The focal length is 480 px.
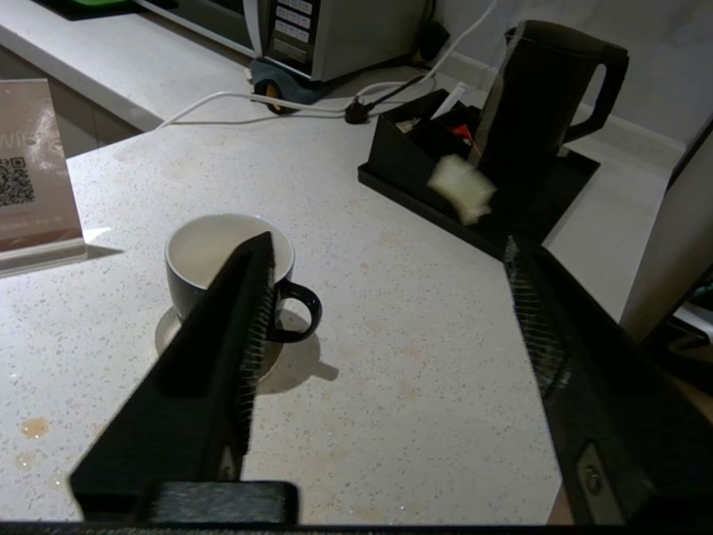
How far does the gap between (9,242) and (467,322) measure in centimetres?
42.6

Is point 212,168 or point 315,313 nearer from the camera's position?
point 315,313

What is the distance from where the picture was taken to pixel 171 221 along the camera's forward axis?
1.675ft

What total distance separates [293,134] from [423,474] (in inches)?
19.68

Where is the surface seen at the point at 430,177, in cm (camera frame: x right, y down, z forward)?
(8.5, -10.4, 57.2)

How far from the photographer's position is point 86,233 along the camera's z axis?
47.3 cm

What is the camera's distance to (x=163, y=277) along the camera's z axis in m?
0.452

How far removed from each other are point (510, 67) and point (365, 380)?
485 millimetres

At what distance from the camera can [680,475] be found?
0.070 metres

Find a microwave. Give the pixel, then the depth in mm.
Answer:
[336, 30], 741 mm

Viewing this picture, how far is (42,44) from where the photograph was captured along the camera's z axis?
0.757m

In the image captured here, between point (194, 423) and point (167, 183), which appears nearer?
point (194, 423)

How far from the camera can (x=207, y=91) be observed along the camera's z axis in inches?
29.32

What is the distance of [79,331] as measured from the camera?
1.281ft

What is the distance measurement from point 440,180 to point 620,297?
247mm

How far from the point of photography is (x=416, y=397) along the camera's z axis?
0.406 metres

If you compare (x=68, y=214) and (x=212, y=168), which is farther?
(x=212, y=168)

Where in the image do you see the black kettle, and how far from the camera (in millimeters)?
(544, 97), 659 millimeters

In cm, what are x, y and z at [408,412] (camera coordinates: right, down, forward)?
(4.2, 11.8, 39.5)
